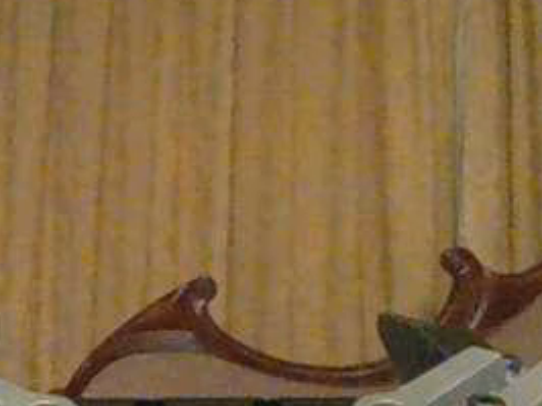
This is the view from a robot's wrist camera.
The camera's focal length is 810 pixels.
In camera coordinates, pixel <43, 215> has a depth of 2.270 m.
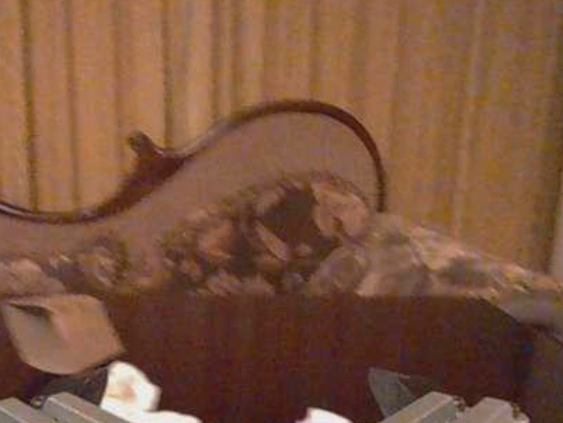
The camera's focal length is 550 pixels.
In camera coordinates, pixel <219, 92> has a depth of 2.261 m.
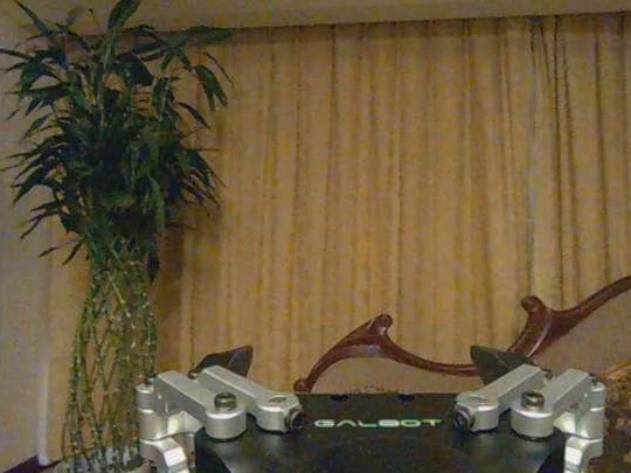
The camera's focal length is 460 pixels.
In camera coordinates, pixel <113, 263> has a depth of 1.750 m.
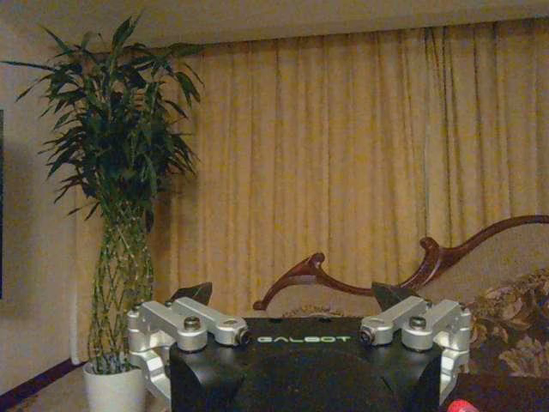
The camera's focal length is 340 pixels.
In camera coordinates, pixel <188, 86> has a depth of 1.926 m.
